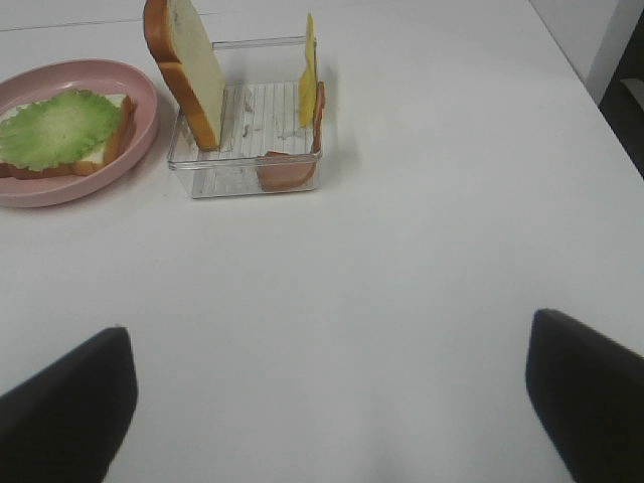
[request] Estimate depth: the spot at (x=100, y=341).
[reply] about 10.7 cm
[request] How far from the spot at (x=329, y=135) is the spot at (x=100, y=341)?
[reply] about 41.8 cm
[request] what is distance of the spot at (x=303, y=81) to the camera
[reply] about 54.0 cm
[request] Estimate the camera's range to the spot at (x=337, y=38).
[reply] about 61.7 cm
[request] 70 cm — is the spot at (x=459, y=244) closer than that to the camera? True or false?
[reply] true
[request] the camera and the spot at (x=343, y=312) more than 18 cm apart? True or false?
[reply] true
